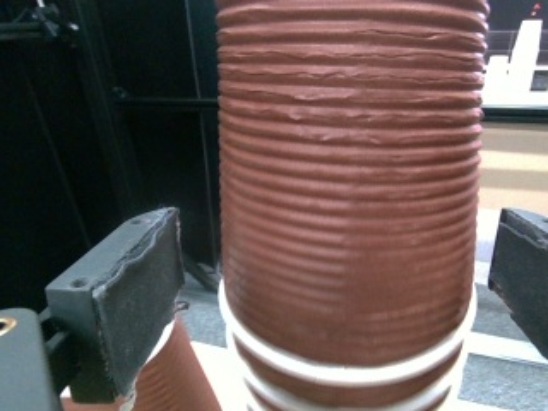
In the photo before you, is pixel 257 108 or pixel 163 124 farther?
pixel 163 124

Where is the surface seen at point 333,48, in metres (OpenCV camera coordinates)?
(0.012, -0.031, 0.074)

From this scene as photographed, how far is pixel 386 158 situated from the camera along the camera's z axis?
0.078 m

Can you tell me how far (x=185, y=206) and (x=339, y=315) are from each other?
53.33 inches

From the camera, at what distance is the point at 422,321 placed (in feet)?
0.295

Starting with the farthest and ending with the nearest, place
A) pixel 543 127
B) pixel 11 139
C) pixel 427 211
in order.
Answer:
pixel 543 127
pixel 11 139
pixel 427 211

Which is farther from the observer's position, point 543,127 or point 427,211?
point 543,127

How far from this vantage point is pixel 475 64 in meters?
0.080

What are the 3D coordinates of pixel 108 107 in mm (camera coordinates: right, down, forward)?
(-515, -309, 1212)

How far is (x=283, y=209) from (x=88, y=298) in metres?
0.042

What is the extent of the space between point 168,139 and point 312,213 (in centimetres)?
127.1

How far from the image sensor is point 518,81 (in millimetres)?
1250

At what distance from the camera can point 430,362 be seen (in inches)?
3.68

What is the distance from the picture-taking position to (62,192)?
1.236m

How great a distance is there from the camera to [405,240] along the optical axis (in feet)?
0.273

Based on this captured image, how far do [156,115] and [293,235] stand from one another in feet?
4.146

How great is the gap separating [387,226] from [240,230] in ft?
0.124

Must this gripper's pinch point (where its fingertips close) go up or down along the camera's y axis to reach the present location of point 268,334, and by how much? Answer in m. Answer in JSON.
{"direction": "down", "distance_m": 0.028}

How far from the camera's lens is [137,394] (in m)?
0.162

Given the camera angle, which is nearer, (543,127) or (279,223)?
(279,223)

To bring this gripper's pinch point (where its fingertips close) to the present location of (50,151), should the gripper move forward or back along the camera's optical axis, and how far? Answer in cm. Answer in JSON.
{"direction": "forward", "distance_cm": 106.8}

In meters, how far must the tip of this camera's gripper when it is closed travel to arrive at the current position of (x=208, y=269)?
1.452

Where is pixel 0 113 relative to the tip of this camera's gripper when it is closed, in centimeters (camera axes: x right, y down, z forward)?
(-73.8, -25.0, 93.4)

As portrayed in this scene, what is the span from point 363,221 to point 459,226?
0.028 meters

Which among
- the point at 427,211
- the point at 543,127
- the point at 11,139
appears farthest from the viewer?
the point at 543,127

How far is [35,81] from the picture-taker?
3.592ft

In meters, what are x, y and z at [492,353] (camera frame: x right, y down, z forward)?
(0.729, 0.495, 1.177)
